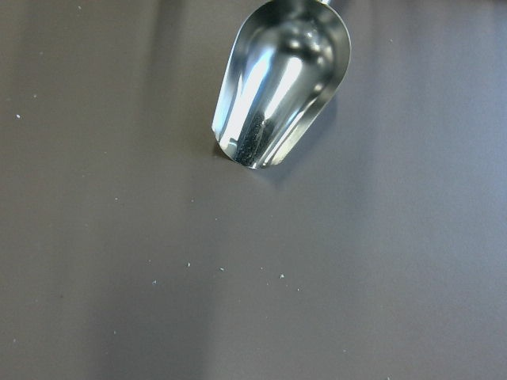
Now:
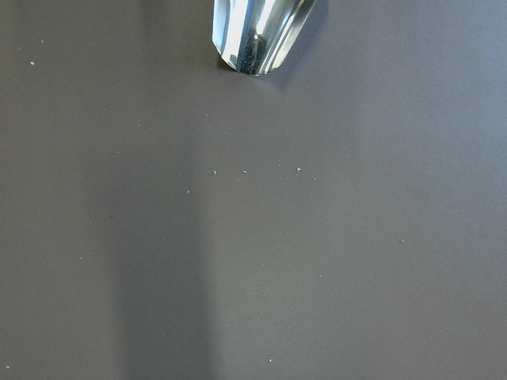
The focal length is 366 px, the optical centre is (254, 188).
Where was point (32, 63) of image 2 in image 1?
[18, 116]
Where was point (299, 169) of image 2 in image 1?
[282, 275]
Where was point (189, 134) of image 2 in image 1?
[169, 217]
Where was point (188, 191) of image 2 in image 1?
[155, 281]
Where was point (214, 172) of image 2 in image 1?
[188, 264]
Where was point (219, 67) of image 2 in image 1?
[214, 153]
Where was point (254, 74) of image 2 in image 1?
[250, 166]
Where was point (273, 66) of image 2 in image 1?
[272, 161]
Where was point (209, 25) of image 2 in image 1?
[212, 109]
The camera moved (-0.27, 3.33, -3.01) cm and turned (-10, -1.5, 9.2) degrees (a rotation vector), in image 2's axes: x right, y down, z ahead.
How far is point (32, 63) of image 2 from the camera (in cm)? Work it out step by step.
In image 1: (18, 116)
Lens distortion: small
Without the rotation = (18, 116) rotated by (10, 1.5, -9.2) degrees = (8, 89)
Disparity in y = 89 - 63 = 26 px
Pixels from centre = 89 - 188 = -99 px
Depth = (focal length * move down - pixels from centre * move ahead) / disparity = (366 * 3.33 - (-99) * (-3.01)) / 26 = (1218.78 - 297.99) / 26 = 920.79 / 26 = 35.4 cm
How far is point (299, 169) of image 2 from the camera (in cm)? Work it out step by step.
In image 1: (282, 275)
Lens distortion: small
Without the rotation = (282, 275) rotated by (10, 1.5, -9.2) degrees = (299, 204)
Disparity in y = 204 - 169 = 35 px
Pixels from centre = 204 - 188 = 16 px
Depth = (focal length * move down - pixels from centre * move ahead) / disparity = (366 * 3.33 - 16 * (-3.01)) / 35 = (1218.78 - (-48.16)) / 35 = 1266.94 / 35 = 36.2 cm
